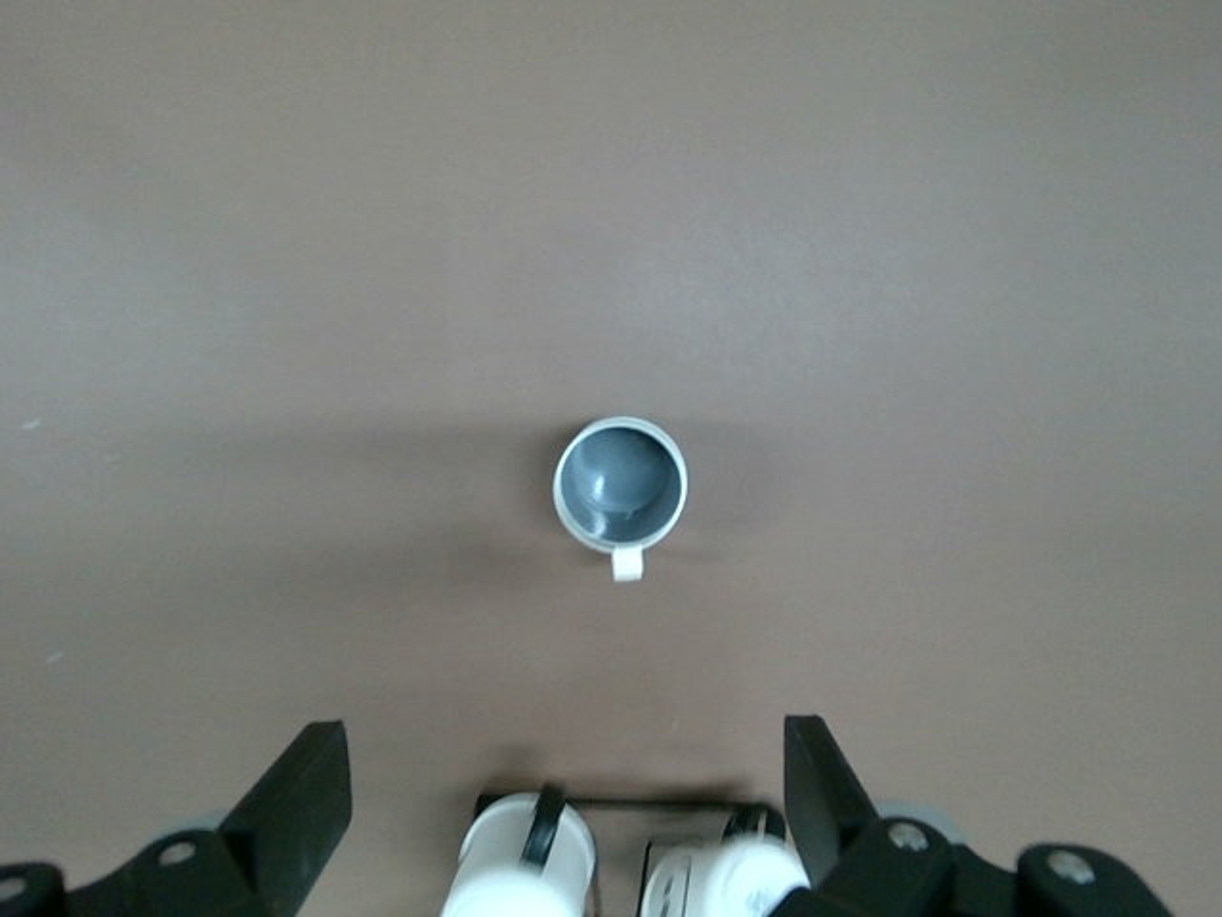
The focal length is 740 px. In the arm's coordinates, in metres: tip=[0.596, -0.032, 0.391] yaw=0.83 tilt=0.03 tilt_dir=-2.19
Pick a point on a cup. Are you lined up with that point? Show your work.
Cup: at (621, 476)
Spot straight below the gripper: (612, 480)
Error right in the image ≈ 0.007 m
Error up in the image ≈ 0.003 m
Image right, in the arm's axes = (cos(yaw), sin(yaw)) = (cos(0.83), sin(0.83)) = (0.675, 0.738)
Image up, in the arm's axes = (-sin(yaw), cos(yaw)) = (-0.738, 0.675)
Move = error right × image right + error up × image up = 0.007 × (0.675, 0.738) + 0.003 × (-0.738, 0.675) = (0.003, 0.007) m
New position = tip + move = (0.596, -0.032) + (0.003, 0.007) = (0.599, -0.025) m
Length of the move = √(0.003² + 0.007²) = 0.008 m
Lined up (within 0.02 m)? 0.008 < 0.02, so yes
